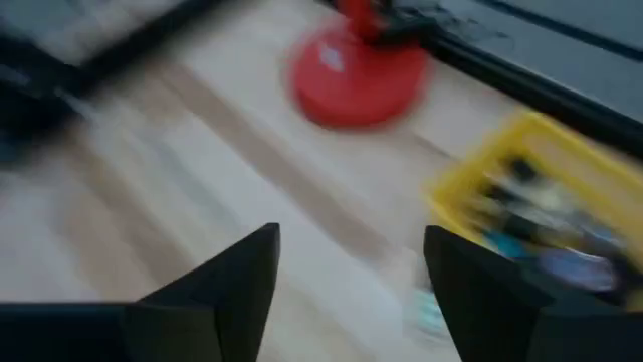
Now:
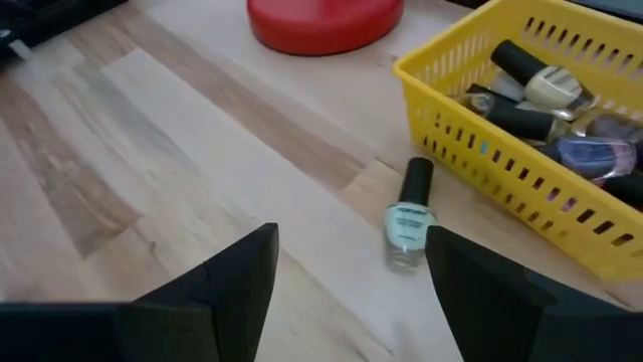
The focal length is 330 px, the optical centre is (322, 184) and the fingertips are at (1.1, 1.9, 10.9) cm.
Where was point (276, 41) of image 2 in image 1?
[317, 116]
